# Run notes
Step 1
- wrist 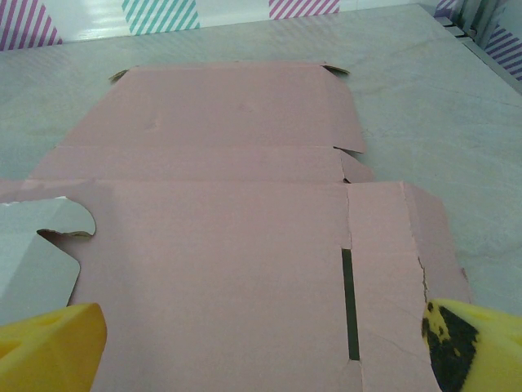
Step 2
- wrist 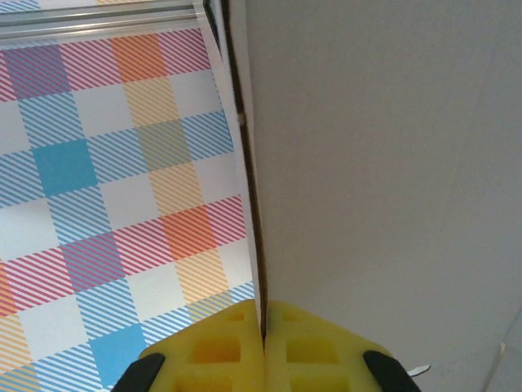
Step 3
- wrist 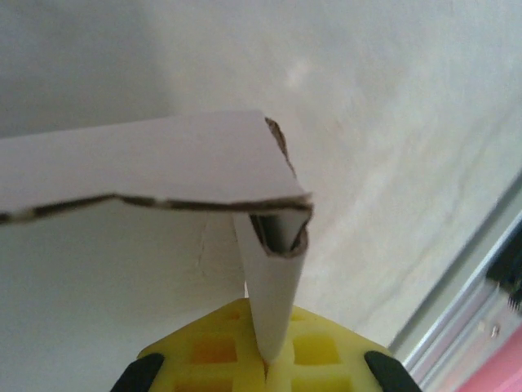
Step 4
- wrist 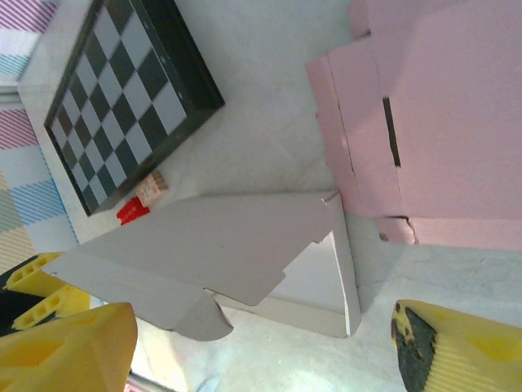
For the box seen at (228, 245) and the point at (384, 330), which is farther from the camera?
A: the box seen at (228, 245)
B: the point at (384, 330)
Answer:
B: the point at (384, 330)
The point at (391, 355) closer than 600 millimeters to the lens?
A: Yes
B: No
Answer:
A: Yes
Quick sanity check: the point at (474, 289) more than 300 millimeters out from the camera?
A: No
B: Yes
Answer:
A: No
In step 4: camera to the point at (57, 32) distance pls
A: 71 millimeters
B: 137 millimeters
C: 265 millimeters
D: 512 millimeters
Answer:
D: 512 millimeters
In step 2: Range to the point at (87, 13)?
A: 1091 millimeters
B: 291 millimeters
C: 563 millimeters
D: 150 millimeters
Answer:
C: 563 millimeters
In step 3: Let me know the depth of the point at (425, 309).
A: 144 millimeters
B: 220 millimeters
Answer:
B: 220 millimeters
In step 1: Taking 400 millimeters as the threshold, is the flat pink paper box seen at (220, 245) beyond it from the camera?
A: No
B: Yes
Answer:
A: No
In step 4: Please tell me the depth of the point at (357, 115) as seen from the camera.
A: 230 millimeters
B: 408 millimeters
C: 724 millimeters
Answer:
A: 230 millimeters
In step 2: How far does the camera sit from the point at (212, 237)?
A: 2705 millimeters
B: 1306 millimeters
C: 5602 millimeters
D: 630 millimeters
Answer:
D: 630 millimeters
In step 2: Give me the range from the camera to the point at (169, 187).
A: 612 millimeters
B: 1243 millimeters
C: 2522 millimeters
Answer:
A: 612 millimeters
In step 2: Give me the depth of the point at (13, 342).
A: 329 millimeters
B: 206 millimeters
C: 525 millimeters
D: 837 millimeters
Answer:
C: 525 millimeters
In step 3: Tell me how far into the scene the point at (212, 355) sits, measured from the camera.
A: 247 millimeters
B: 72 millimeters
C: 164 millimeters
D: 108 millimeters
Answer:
B: 72 millimeters
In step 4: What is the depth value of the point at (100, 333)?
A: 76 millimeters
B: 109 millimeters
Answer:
A: 76 millimeters
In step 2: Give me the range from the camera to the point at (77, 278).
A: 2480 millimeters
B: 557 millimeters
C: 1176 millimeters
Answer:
B: 557 millimeters
